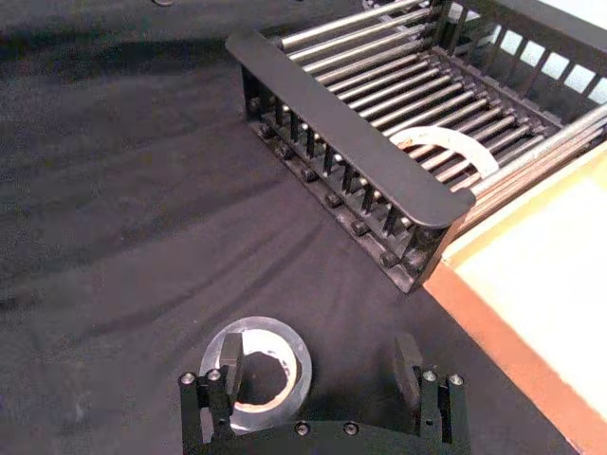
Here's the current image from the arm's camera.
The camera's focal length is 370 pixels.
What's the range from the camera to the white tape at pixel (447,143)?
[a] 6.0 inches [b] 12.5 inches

[b]

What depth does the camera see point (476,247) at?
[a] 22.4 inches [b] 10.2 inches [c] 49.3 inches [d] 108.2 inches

[b]

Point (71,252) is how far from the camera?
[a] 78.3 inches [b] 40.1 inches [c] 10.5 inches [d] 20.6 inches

[c]

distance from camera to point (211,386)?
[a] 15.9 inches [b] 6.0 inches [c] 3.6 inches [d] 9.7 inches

[b]

